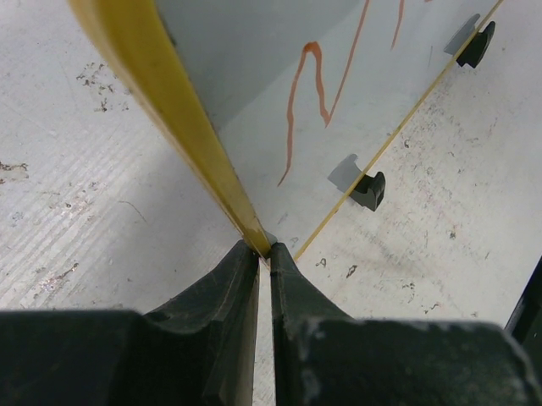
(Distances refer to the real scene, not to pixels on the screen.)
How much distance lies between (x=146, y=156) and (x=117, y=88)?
0.04 m

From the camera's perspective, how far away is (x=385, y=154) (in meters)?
0.26

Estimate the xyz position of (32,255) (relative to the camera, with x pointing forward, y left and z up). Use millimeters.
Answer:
(184, 120, -27)

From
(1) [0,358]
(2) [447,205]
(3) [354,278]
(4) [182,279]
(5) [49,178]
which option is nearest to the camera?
(1) [0,358]

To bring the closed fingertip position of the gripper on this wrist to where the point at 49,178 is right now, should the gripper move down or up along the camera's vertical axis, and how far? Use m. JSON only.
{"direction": "up", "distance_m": 0.031}

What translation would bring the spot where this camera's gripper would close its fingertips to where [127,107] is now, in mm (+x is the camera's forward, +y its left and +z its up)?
(52, 75, 71)

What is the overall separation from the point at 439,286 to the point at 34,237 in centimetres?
27.2

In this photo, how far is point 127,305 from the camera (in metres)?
0.20

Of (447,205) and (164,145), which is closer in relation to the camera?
(164,145)

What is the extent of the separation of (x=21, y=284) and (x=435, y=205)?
27.2cm

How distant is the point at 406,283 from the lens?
10.56 inches

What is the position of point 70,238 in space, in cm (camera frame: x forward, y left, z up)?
(19.0, 10.4, -1.8)

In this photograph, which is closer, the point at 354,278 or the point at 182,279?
the point at 182,279

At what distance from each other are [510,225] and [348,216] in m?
0.16

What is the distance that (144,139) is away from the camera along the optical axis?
20.4cm

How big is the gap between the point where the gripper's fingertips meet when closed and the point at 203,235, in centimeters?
7.5

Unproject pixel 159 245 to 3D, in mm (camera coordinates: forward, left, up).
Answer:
(206, 62, -24)

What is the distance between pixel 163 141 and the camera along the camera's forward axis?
0.682 ft

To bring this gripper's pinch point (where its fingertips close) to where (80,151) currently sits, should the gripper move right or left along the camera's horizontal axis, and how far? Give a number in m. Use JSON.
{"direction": "left", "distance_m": 0.097}

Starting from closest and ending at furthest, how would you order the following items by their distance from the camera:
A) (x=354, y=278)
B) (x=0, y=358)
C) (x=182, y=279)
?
1. (x=0, y=358)
2. (x=182, y=279)
3. (x=354, y=278)

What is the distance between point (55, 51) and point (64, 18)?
18mm

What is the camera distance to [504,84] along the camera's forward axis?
0.31 meters

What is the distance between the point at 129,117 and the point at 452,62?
0.24 m

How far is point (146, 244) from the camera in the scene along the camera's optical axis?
8.01 inches

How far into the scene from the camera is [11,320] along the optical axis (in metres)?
0.03

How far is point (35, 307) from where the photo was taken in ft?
0.60

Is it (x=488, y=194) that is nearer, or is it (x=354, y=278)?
(x=354, y=278)
